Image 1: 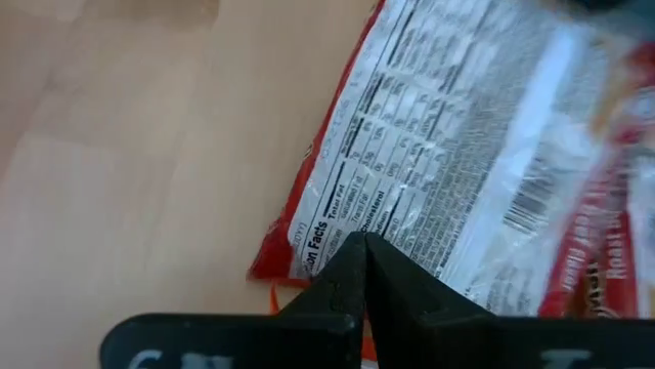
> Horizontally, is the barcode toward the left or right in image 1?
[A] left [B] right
[B]
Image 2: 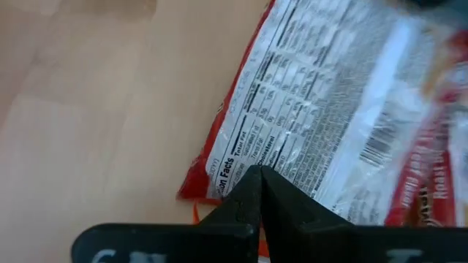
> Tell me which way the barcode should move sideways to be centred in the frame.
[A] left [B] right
[A]
